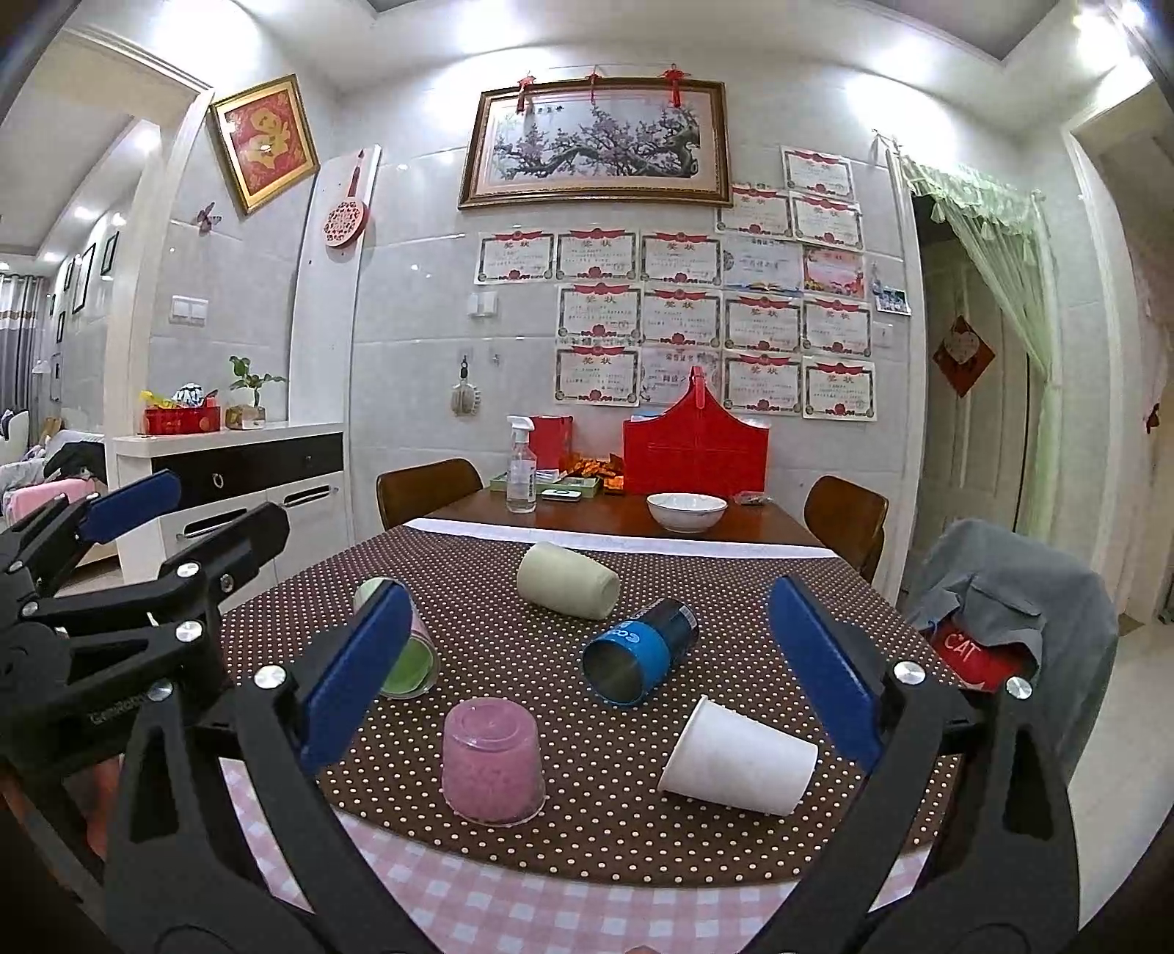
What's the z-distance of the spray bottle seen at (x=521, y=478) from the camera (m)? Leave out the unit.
1.021
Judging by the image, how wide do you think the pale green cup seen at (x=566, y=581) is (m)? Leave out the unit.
0.076
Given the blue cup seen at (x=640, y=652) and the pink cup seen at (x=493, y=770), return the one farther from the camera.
blue cup
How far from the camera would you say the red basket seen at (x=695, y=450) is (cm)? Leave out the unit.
123.6
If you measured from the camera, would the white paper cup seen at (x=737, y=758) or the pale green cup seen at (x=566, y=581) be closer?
white paper cup
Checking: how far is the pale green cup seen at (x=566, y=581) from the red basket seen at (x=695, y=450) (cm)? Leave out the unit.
81.8
